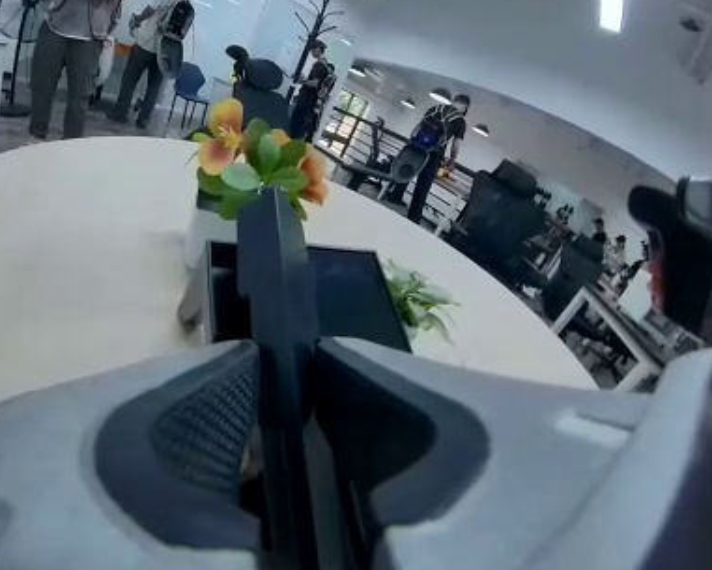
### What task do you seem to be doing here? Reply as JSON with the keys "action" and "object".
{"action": "gripping", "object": "dark, flat-sided object"}

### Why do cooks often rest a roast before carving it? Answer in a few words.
So it keeps its juices

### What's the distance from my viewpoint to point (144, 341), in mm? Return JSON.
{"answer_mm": 158}

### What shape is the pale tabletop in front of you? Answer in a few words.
Rounded, with a curved edge

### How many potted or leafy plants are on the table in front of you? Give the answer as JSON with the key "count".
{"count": 2}

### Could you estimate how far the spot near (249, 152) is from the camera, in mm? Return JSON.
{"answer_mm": 166}

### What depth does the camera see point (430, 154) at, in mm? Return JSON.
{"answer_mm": 2709}

